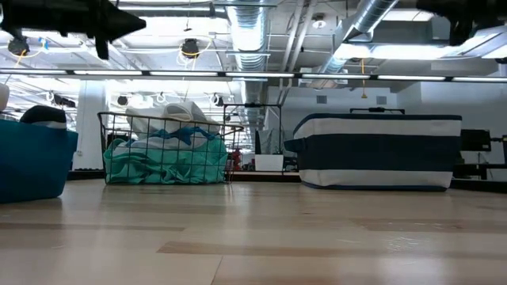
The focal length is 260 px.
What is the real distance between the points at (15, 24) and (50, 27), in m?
0.046
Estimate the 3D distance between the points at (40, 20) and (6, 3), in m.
0.045
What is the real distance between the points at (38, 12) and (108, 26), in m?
0.102
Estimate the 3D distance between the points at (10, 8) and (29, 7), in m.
0.025
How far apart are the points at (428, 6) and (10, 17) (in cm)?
71.1
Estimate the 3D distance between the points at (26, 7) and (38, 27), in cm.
3.4
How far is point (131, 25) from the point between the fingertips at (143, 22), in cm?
2.9
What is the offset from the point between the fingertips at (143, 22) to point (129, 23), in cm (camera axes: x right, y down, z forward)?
-1.7, 1.3, -2.5
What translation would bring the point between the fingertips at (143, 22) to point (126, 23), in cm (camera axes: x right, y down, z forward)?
-2.1, 1.5, -3.0
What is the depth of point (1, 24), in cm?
42.3
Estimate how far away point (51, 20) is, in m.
0.446
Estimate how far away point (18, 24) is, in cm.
43.7
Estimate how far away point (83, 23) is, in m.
0.462
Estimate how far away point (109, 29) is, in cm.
49.9
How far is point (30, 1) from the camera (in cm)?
42.6
